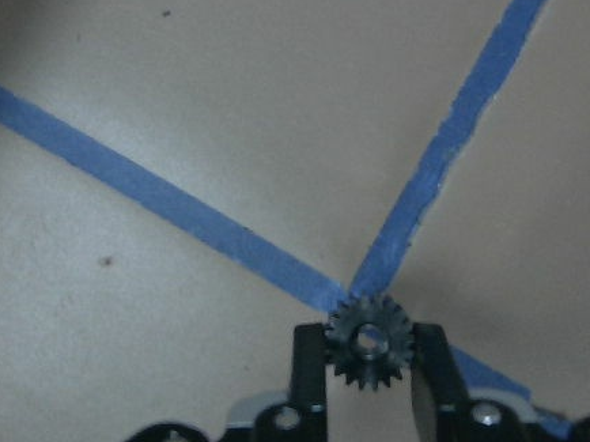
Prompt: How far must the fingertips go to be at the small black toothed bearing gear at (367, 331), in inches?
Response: 0.6 in

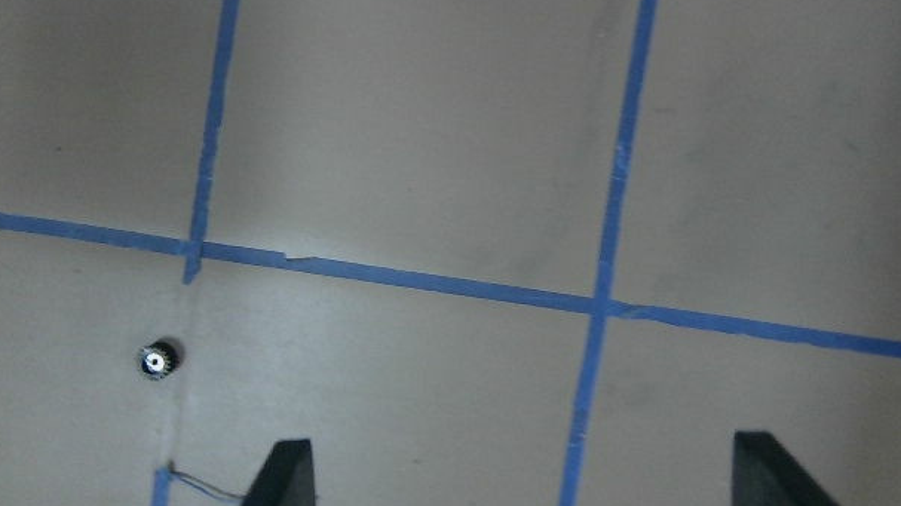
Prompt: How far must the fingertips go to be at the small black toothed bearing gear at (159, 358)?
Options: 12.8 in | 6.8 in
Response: 12.8 in

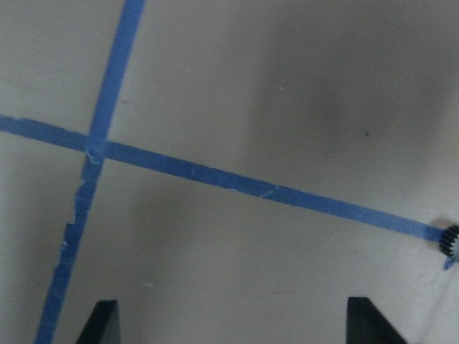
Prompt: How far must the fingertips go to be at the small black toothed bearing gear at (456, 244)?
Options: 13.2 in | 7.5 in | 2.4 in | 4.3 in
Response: 7.5 in

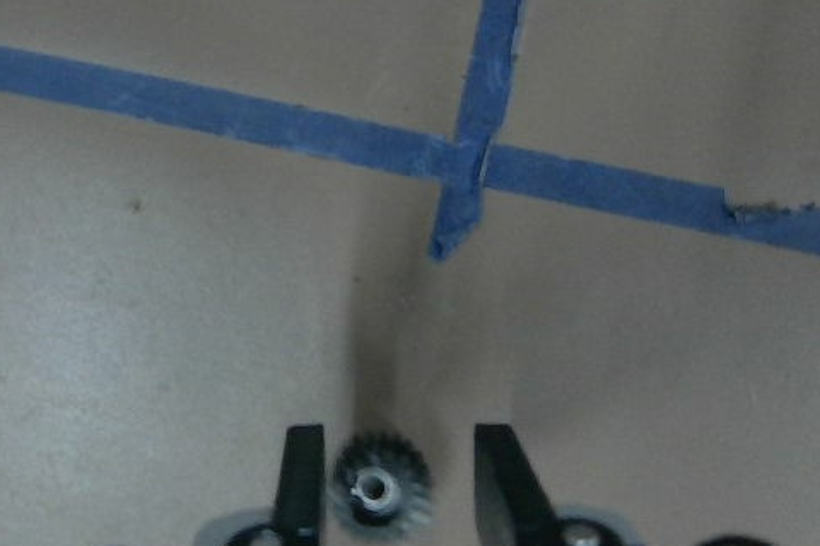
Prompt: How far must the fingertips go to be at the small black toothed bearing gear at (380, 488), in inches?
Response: 0.8 in

